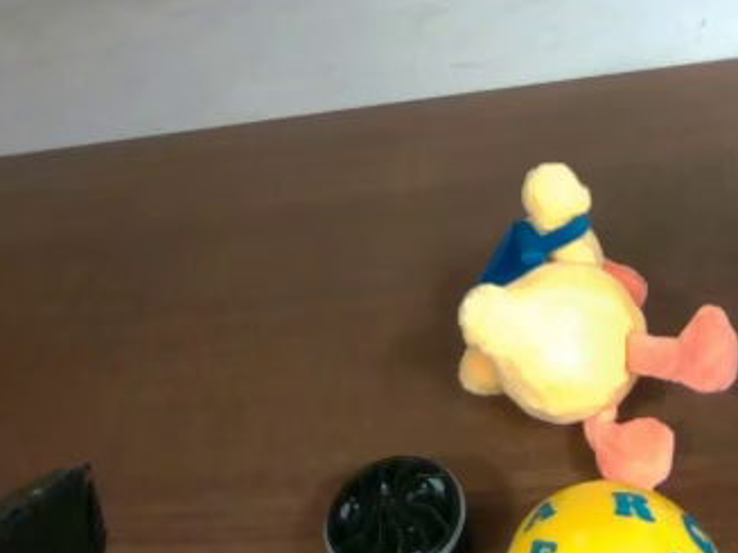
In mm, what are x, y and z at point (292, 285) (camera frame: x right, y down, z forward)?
(-44, 5, 440)

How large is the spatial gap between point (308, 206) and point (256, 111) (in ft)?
0.58

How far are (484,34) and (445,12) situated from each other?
0.118ft

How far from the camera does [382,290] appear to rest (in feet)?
1.37

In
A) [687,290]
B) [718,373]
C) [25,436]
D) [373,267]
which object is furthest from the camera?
[373,267]

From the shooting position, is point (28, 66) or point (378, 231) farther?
point (28, 66)

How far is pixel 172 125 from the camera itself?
672 millimetres

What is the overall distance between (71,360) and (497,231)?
0.25 m

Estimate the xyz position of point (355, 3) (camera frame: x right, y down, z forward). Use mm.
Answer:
(-10, -218, 582)

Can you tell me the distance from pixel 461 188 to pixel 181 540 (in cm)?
27.8

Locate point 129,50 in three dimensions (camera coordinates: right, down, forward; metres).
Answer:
(-0.200, -0.191, 0.636)

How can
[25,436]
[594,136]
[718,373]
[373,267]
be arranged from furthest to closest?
[594,136] → [373,267] → [25,436] → [718,373]

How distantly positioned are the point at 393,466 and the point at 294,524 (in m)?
0.05

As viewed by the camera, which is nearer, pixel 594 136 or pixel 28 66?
pixel 594 136

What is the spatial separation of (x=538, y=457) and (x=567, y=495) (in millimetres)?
70

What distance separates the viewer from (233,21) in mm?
606

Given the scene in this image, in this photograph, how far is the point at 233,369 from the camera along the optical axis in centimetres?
39.1

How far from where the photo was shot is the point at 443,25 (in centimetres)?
58.0

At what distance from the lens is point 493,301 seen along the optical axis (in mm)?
291

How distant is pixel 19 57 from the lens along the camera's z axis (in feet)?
2.16

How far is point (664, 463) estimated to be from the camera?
0.880ft

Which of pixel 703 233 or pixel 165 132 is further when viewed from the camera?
pixel 165 132

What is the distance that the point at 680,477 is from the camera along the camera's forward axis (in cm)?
27.6
